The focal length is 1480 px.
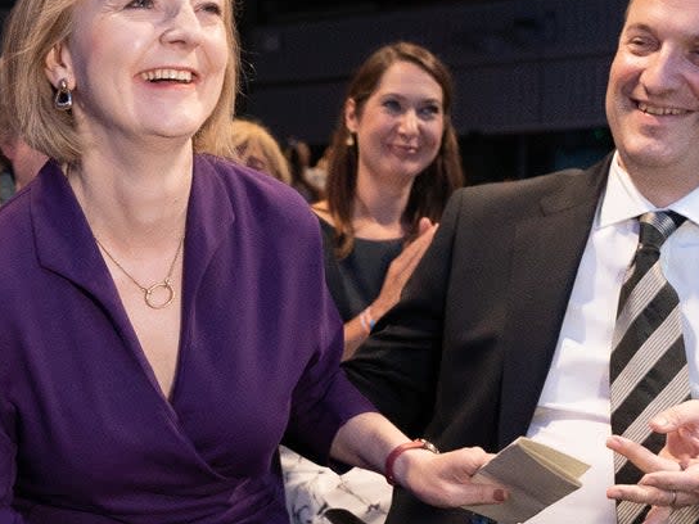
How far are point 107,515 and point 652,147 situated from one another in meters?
0.94

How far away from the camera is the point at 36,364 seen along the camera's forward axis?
183 centimetres

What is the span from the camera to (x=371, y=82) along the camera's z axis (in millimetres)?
3989

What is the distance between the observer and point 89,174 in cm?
198

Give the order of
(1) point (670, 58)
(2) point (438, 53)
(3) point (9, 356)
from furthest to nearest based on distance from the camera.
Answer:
(2) point (438, 53) → (1) point (670, 58) → (3) point (9, 356)

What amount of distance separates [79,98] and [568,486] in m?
0.81

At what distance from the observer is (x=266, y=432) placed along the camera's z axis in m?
1.94

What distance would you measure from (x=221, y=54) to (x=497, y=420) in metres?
0.65

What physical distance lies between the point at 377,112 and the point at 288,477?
1.50 m

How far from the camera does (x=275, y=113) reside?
15175 millimetres

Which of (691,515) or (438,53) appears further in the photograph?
(438,53)

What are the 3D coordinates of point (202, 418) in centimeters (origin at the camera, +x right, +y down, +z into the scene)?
(-19, 20, 188)

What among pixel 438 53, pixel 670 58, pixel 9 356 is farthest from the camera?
pixel 438 53

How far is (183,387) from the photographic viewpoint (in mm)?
1887

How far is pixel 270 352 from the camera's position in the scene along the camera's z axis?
6.46ft

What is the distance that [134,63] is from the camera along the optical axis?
1.91m

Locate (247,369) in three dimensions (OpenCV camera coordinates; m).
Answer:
(-0.13, 0.14, 1.92)

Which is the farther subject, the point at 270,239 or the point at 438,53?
the point at 438,53

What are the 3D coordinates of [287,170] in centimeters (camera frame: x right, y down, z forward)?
(-17, -25, 415)

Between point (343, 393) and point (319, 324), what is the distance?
128mm

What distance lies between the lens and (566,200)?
2265 millimetres

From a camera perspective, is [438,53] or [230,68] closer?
[230,68]

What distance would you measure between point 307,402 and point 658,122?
652mm
